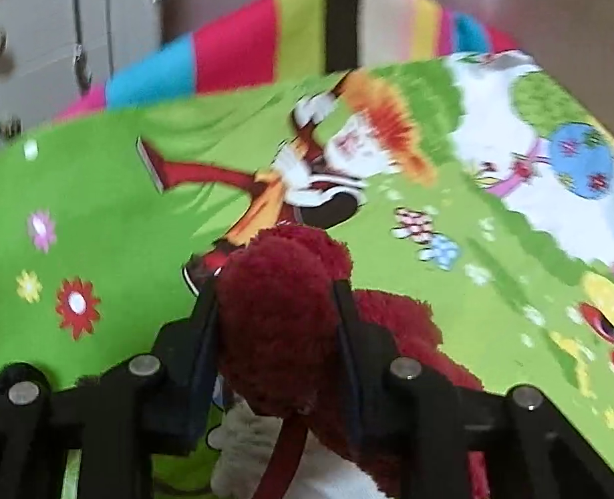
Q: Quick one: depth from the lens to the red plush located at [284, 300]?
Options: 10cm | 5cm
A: 10cm
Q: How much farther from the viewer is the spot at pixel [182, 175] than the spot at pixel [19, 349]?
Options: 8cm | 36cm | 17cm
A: 8cm
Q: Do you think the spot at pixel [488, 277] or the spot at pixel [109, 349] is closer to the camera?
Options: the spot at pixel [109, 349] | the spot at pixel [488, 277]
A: the spot at pixel [109, 349]
